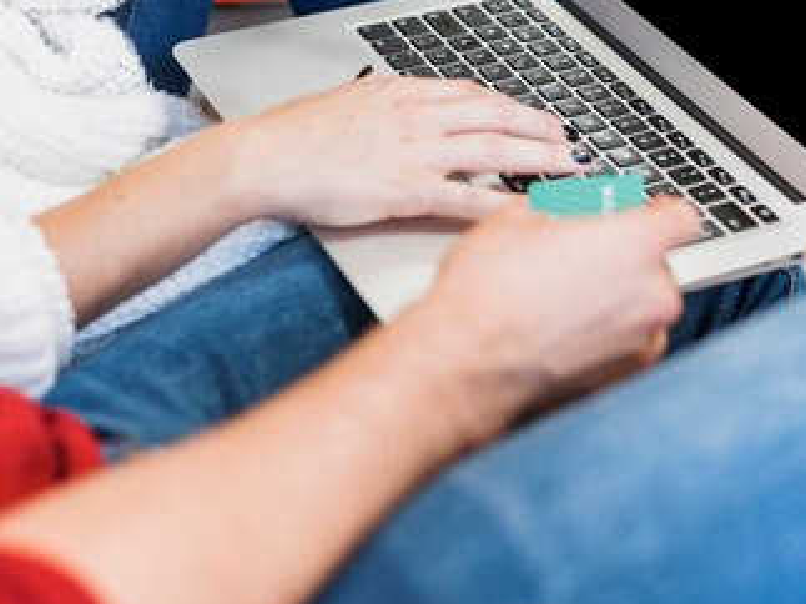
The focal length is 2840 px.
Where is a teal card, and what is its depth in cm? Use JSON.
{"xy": [587, 195], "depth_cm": 139.2}
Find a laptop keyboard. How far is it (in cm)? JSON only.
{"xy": [575, 98], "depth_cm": 153.9}
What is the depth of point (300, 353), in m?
1.413
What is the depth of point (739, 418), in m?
1.156
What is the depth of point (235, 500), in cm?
115.3
